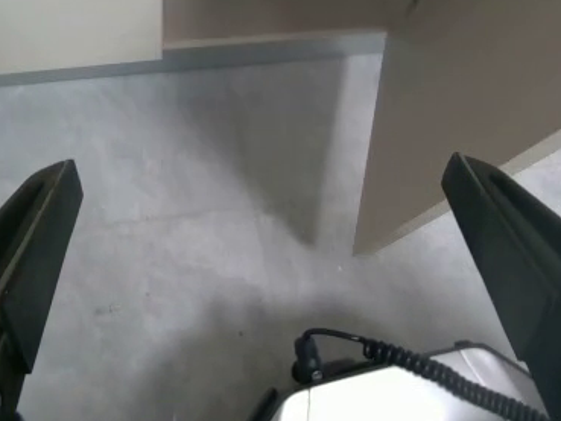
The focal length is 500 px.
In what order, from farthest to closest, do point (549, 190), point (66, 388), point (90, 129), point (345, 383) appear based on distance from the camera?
1. point (549, 190)
2. point (90, 129)
3. point (66, 388)
4. point (345, 383)

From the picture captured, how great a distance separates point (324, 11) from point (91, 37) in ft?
1.20

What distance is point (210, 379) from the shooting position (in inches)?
29.00

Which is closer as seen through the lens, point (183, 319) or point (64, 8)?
point (64, 8)

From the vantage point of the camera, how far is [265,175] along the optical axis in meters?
0.85

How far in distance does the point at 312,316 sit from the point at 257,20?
0.47 meters

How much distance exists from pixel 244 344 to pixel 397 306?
26.8cm

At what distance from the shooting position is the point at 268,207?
83.5 cm

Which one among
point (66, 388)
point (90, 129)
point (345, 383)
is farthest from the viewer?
point (90, 129)

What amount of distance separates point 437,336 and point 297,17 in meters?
0.57

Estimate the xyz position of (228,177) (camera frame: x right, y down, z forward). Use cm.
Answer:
(-9.1, -5.8, 83.1)

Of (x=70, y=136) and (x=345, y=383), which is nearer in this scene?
(x=345, y=383)

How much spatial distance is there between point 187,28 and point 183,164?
220mm

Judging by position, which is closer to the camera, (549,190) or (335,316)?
(335,316)

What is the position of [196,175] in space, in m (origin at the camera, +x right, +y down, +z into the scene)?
(-0.143, -0.059, 0.817)

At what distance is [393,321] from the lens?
0.84m

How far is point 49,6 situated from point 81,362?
0.49 m

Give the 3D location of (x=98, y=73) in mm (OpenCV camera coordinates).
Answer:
(-312, -233, 804)

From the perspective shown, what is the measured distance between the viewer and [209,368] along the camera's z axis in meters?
0.74

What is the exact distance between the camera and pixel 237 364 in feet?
2.47

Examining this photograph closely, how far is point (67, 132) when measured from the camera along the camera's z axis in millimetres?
776

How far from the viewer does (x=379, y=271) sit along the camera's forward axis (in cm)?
85.4

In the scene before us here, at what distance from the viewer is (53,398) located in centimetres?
67.3
